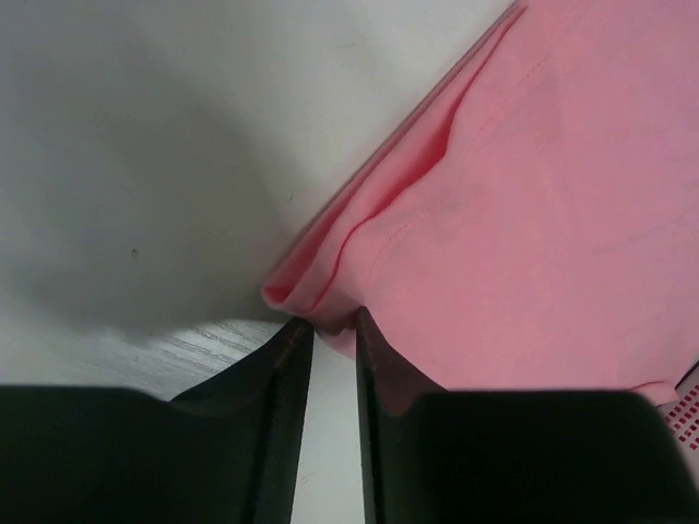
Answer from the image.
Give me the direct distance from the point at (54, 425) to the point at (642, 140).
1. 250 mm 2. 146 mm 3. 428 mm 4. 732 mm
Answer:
1. 250 mm
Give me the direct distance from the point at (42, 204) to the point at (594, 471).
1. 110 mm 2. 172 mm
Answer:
1. 110 mm
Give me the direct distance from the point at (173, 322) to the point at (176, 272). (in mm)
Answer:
17 mm
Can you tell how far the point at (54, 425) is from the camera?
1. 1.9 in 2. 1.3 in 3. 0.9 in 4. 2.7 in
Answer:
2. 1.3 in
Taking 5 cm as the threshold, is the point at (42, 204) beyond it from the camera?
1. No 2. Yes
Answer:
2. Yes
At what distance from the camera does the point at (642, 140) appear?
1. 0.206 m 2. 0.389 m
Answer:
1. 0.206 m
